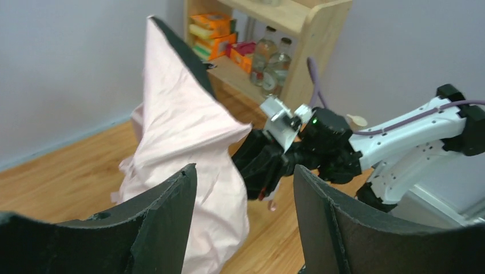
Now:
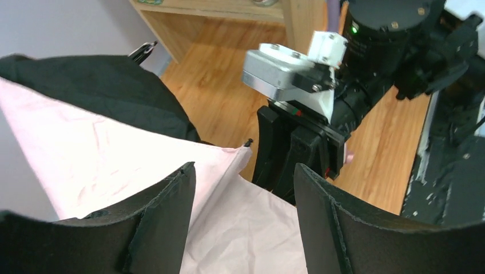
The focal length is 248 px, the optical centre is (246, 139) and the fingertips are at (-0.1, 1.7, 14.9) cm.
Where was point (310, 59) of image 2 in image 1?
[294, 113]
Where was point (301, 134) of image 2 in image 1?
[269, 148]
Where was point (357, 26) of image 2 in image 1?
[316, 120]
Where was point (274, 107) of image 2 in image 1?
[260, 132]
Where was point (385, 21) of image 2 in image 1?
[328, 123]
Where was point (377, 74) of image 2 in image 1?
[314, 150]
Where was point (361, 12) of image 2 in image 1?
[320, 114]
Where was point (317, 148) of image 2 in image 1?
[273, 159]
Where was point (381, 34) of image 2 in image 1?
[324, 128]
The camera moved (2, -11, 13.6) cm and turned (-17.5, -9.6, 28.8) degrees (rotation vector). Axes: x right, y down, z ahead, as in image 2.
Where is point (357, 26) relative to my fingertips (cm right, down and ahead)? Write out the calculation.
Match in image 1: (316, 120)
Lens distortion: small
Without the rotation = (316, 120) rotated by (17.5, 9.6, -28.8) degrees = (330, -11)
Disparity in y = -11 − 26 = -37 px
Pixels from centre = -11 − 139 = -150 px
Depth = (focal length × move down − pixels from centre × move ahead) ÷ disparity = (248 × (-11) − (-150) × 13.6) ÷ (-37) = (-2728 − (-2040)) ÷ (-37) = -688 ÷ (-37) = 18.6 cm
Right of the camera = (x − centre x) × depth ÷ focal length = (357 − 246) × 18.6 ÷ 248 = 8.3 cm
Down from the camera = (y − centre y) × depth ÷ focal length = (26 − 139) × 18.6 ÷ 248 = -8.5 cm
Offset = (right, down, depth) − fingertips = (8.3, -8.5, 18.6) − (-0.1, 1.7, 14.9) = (8.4, -10.2, 3.7) cm
Would the fingertips close on that exact spot? no
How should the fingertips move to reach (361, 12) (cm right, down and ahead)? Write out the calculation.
Match in image 1: (320, 114)
Lens distortion: small
Without the rotation = (320, 114) rotated by (17.5, 9.6, -28.8) degrees = (331, -20)
Disparity in y = -20 − 12 = -32 px
Pixels from centre = -20 − 139 = -159 px
Depth = (focal length × move down − pixels from centre × move ahead) ÷ disparity = (248 × (-11) − (-159) × 13.6) ÷ (-32) = (-2728 − (-2162.4)) ÷ (-32) = -565.6 ÷ (-32) = 17.7 cm
Right of the camera = (x − centre x) × depth ÷ focal length = (361 − 246) × 17.7 ÷ 248 = 8.2 cm
Down from the camera = (y − centre y) × depth ÷ focal length = (12 − 139) × 17.7 ÷ 248 = -9.1 cm
Offset = (right, down, depth) − fingertips = (8.2, -9.1, 17.7) − (-0.1, 1.7, 14.9) = (8.3, -10.8, 2.8) cm
Would the fingertips close on that exact spot? no
